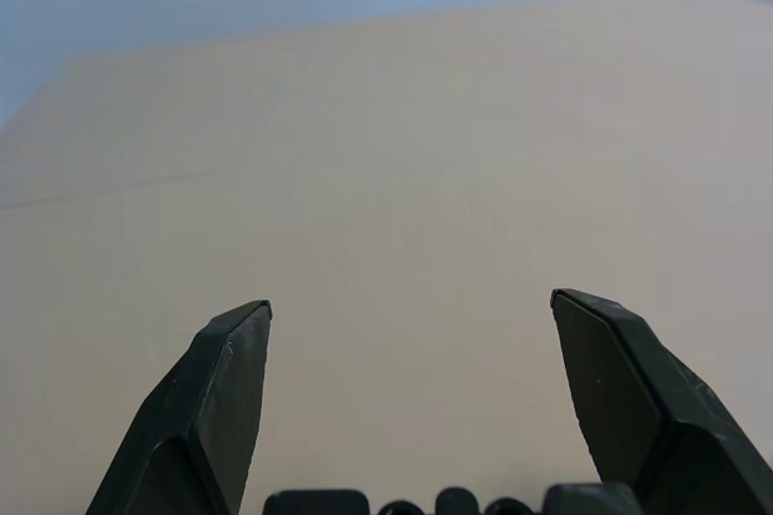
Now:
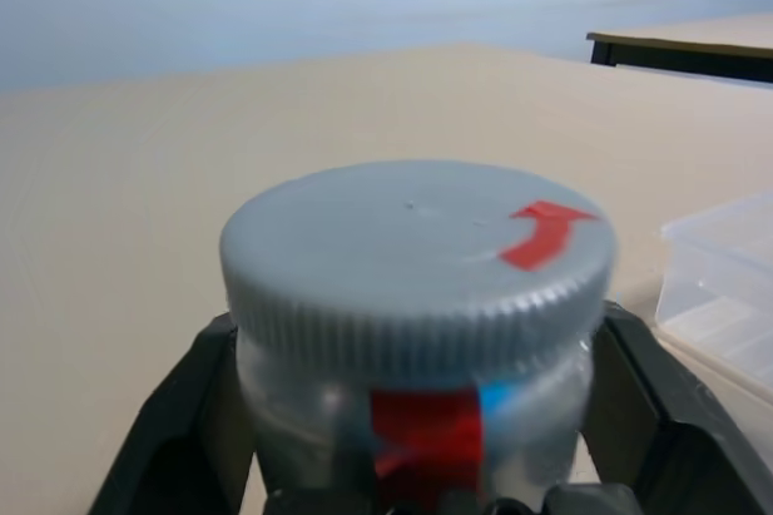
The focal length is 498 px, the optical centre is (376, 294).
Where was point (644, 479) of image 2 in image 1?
on the gripper
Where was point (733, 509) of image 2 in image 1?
on the gripper
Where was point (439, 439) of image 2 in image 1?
out of view
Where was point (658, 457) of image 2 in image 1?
on the gripper
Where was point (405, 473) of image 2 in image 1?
moved
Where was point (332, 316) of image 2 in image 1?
out of view
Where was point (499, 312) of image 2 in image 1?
out of view
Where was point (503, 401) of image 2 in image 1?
out of view
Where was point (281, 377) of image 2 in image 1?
out of view
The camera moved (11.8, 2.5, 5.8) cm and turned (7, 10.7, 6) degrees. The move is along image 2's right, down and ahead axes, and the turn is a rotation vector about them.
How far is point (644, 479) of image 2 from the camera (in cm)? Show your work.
Match in image 1: it moves with the camera, so can't triangulate
Estimated depth ≈ 8.2 cm
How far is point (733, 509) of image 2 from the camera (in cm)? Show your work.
Match in image 1: it moves with the camera, so can't triangulate
Estimated depth ≈ 6.8 cm
